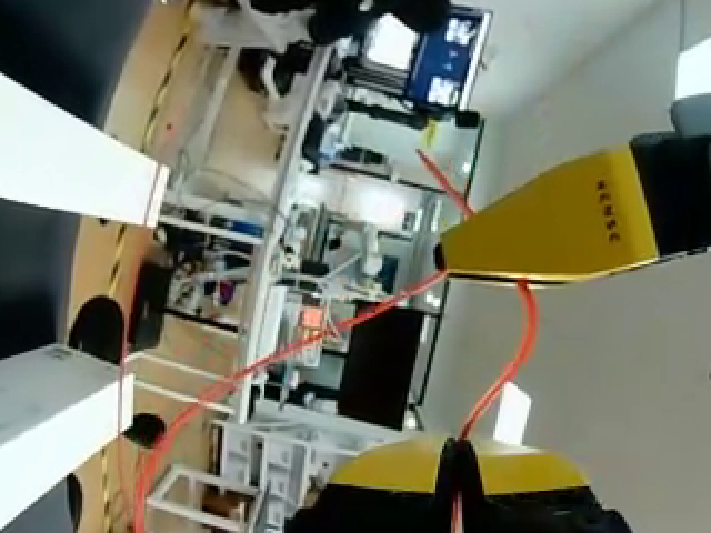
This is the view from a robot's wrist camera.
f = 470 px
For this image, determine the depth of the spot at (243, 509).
418.5 cm

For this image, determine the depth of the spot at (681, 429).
165.5 cm

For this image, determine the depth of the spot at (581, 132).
344.0 cm

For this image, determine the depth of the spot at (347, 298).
308.3 cm

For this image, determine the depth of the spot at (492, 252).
10.3 cm

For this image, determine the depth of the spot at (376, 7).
157.2 cm

